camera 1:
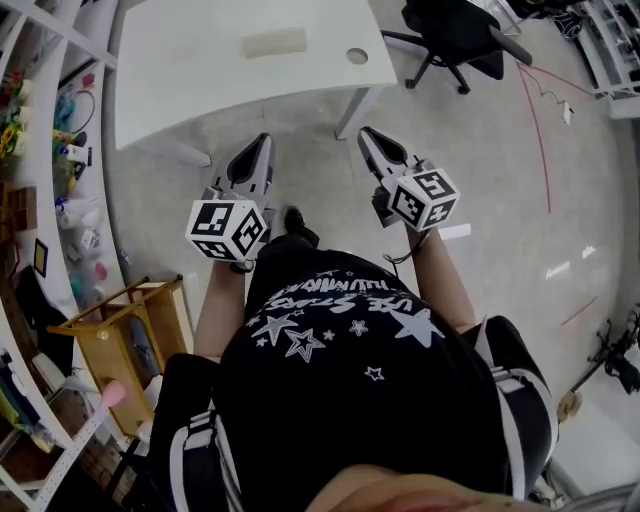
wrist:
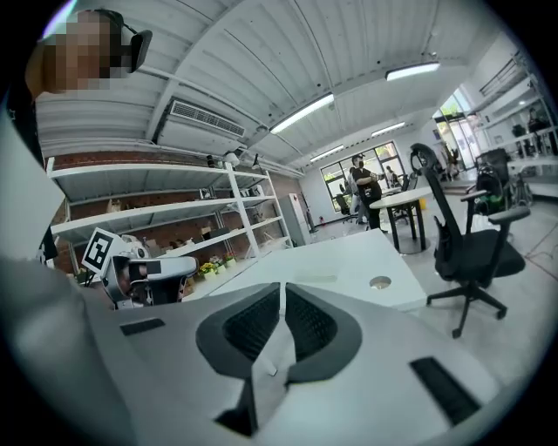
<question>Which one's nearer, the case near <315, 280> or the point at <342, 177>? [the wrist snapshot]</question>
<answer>case near <315, 280></answer>
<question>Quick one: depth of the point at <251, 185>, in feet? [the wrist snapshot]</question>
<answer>9.3</answer>
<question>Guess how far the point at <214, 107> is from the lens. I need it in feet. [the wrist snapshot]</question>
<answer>5.1</answer>
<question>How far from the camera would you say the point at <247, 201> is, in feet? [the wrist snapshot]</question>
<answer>6.6</answer>
